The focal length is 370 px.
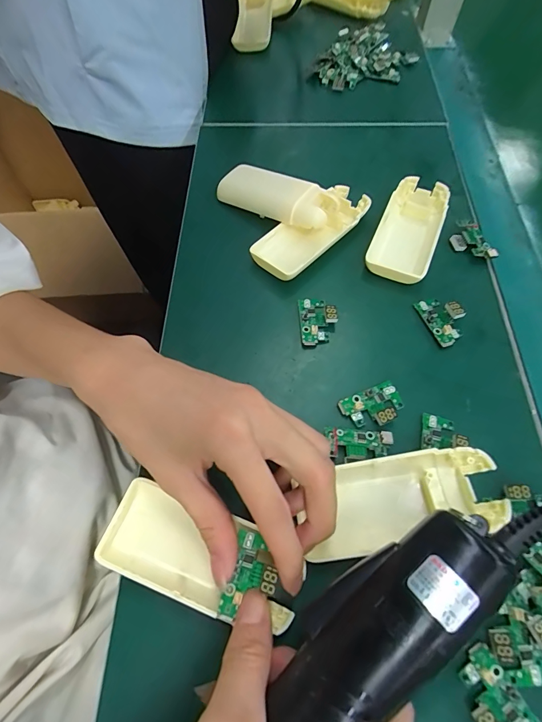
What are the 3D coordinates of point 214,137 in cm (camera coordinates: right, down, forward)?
(-5.8, -23.2, 38.3)

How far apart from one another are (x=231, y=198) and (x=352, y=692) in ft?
1.055

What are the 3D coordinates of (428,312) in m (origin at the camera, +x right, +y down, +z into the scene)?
(0.115, -0.035, 0.268)

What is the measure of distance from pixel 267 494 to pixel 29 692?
0.828 ft

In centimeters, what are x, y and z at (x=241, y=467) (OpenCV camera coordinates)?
(-1.3, 4.8, 16.4)

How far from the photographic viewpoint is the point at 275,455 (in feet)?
0.583

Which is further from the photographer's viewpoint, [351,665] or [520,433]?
[520,433]

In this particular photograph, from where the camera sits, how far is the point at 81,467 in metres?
0.320

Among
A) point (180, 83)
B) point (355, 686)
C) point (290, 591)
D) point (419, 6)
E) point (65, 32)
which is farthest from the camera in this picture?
point (419, 6)

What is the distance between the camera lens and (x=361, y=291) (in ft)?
0.925

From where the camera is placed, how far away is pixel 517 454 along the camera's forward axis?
23.0cm

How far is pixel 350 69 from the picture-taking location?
1.313 ft

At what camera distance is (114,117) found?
14.03 inches

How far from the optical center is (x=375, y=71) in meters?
0.401

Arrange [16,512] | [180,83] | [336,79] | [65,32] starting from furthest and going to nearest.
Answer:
[336,79] > [180,83] > [65,32] > [16,512]

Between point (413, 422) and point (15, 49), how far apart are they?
1.529 feet

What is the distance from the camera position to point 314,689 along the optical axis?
0.442 feet

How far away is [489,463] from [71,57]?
448 mm

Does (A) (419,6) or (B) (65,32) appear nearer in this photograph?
(B) (65,32)

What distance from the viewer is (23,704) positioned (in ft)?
0.824

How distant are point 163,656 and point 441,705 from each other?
0.136 m

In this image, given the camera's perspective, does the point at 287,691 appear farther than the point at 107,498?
No

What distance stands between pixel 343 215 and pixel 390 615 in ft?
0.875
